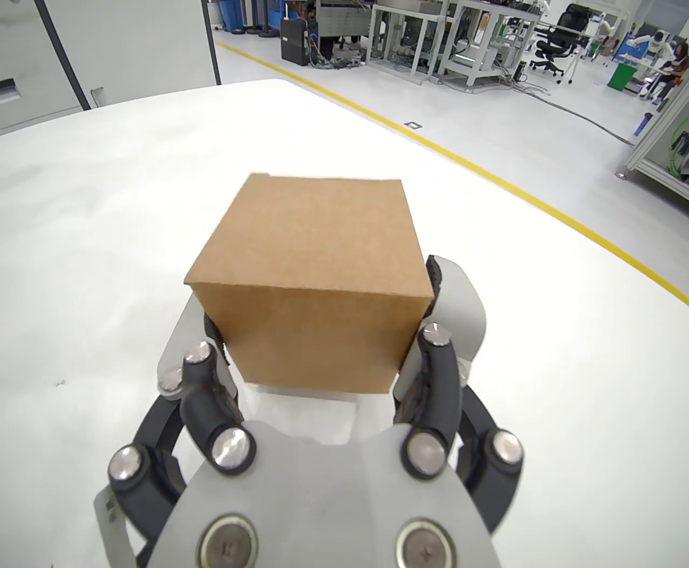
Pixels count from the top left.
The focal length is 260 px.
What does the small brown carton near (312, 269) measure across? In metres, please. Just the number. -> 0.078
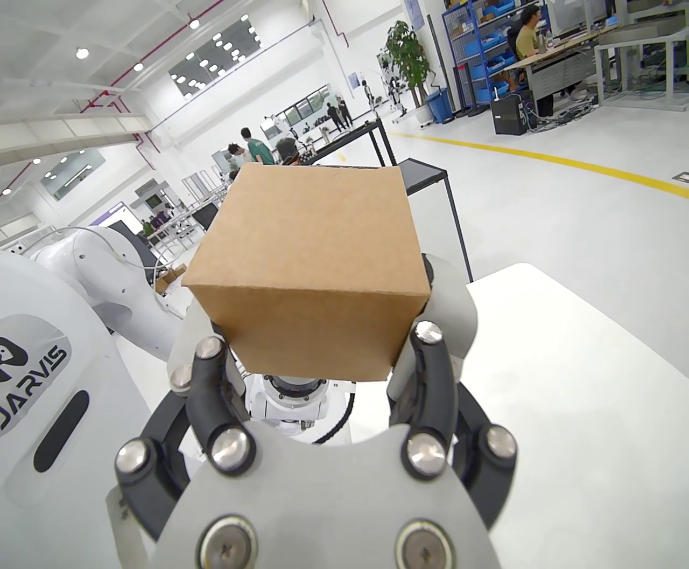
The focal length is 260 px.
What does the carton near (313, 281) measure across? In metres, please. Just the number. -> 0.077
